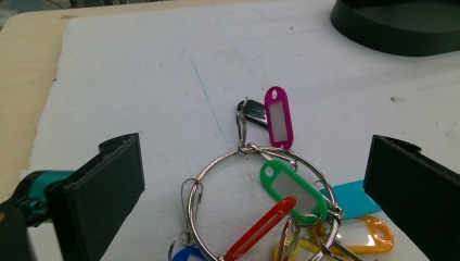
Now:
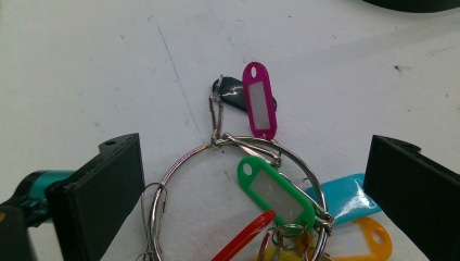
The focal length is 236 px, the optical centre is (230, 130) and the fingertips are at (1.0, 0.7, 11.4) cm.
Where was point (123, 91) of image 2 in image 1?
[162, 107]
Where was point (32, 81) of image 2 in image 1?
[87, 96]
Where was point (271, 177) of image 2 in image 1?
[290, 176]
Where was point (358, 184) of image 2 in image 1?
[362, 187]
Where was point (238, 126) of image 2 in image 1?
[259, 139]
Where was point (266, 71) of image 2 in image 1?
[285, 93]
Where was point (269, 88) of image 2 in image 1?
[287, 107]
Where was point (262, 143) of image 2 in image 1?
[280, 152]
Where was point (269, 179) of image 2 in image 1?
[288, 178]
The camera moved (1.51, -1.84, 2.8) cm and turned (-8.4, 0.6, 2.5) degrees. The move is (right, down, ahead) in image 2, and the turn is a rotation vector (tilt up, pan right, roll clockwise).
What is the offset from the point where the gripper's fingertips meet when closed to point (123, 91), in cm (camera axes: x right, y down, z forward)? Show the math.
In image 1: (162, 107)
Lens distortion: small
With the camera's turn undone = (162, 107) rotated by (8.4, -0.6, -2.5) degrees = (156, 74)
Disparity in x = 156 - 123 = 33 px
Pixels from centre = 156 - 230 = -74 px
Depth = (focal length * move right - pixels from centre * move ahead) / disparity = (236 * 1.51 - (-74) * 2.8) / 33 = (356.36 - (-207.2)) / 33 = 563.56 / 33 = 17.1 cm
Right of the camera = (x - centre x) * depth / focal length = (123 - 230) * 17.1 / 236 = -7.8 cm
Down from the camera = (y - centre y) * depth / focal length = (91 - 130) * 17.1 / 236 = -2.8 cm
From the fingertips = (right, down, depth) - fingertips = (-7.8, -2.8, 17.1) - (1.0, 0.7, 11.4) = (-8.8, -3.5, 5.7) cm
Would closing now pinch that exact spot? no
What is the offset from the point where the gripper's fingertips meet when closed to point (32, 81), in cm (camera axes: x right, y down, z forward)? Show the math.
In image 1: (87, 96)
Lens distortion: small
With the camera's turn undone = (87, 96) rotated by (8.4, -0.6, -2.5) degrees = (77, 66)
Disparity in x = 77 - 32 = 45 px
Pixels from centre = 77 - 230 = -153 px
Depth = (focal length * move right - pixels from centre * move ahead) / disparity = (236 * 1.51 - (-153) * 2.8) / 45 = (356.36 - (-428.4)) / 45 = 784.76 / 45 = 17.4 cm
Right of the camera ~ -14.8 cm
Down from the camera ~ -3.7 cm
From the fingertips = (right, down, depth) - fingertips = (-14.8, -3.7, 17.4) - (1.0, 0.7, 11.4) = (-15.8, -4.4, 6.0) cm
Would closing now pinch that exact spot? no
